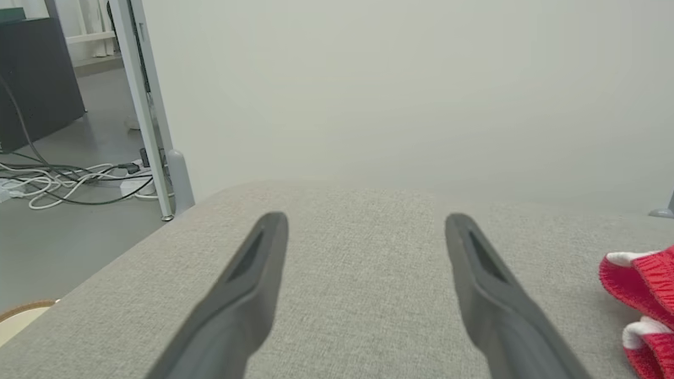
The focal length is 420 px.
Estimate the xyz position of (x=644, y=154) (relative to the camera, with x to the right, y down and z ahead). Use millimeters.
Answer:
(484, -56, 600)

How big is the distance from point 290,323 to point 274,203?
199mm

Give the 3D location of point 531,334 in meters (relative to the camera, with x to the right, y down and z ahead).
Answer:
(0.033, 0.025, 0.067)

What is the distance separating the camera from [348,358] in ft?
0.822

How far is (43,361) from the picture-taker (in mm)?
277

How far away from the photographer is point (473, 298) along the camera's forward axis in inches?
3.17

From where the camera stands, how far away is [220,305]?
79 millimetres

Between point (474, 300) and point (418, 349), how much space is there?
0.618 feet

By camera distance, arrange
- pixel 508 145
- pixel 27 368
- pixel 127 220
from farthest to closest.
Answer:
pixel 127 220 > pixel 508 145 > pixel 27 368

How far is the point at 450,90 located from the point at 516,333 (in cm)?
65.6

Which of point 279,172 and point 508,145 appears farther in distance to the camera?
point 279,172

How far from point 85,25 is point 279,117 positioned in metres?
2.725

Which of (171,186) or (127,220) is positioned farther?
(127,220)

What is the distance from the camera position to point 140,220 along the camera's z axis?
3.942 feet

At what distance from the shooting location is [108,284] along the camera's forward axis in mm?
352

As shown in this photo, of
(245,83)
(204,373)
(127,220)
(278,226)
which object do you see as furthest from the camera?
(127,220)

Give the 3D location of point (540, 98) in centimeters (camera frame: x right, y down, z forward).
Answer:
(32.2, -14.5, 62.7)

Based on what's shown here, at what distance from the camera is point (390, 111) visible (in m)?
0.732

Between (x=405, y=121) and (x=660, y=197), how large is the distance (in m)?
0.437

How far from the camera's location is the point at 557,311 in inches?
10.34

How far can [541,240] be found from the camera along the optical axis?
34.8 cm

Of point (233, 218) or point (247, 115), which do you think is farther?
point (247, 115)

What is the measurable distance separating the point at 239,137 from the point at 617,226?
0.708 metres
